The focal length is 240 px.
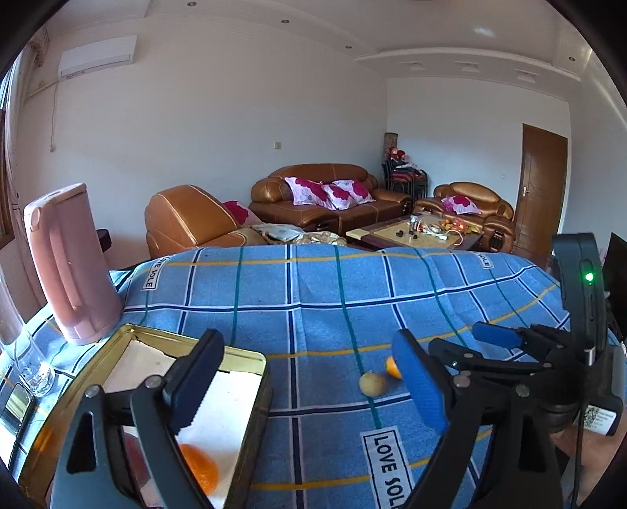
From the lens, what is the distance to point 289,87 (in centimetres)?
237.8

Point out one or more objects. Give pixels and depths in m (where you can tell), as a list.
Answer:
- phone (12,403)
- small yellow-green fruit (372,384): 0.211 m
- glass bottle (24,352)
- pink kettle (71,266)
- gold tin tray (243,356): 0.215 m

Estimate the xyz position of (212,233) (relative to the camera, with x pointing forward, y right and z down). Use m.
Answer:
(1.104, -0.460, -0.168)

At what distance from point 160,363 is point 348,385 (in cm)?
22.0

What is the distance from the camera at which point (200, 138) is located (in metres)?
1.995

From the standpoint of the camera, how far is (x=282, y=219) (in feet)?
7.199

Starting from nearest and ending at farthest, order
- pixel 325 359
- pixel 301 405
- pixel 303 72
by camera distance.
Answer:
pixel 301 405
pixel 325 359
pixel 303 72

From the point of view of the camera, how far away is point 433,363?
0.092 metres

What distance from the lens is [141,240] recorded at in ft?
6.423

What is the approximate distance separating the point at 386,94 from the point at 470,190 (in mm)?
2493

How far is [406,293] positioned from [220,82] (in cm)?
270.9

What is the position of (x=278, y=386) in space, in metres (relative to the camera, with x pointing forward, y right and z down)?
(0.233, -0.030, 0.127)

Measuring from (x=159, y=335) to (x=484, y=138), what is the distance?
448.3 centimetres

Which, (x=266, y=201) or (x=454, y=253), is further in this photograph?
(x=266, y=201)

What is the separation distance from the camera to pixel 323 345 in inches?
11.23

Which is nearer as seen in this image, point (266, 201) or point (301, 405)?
point (301, 405)

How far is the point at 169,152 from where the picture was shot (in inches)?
72.68

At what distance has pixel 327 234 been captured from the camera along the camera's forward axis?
1.407 m
